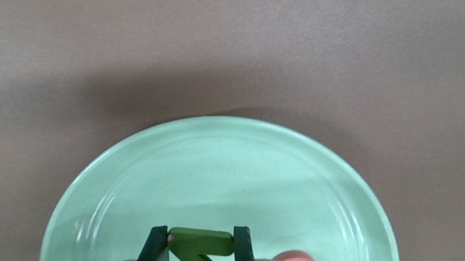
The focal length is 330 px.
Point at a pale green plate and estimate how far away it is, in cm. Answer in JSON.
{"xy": [208, 173], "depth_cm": 19.2}
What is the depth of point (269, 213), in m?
0.20
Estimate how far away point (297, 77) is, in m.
0.18
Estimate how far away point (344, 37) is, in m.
0.18
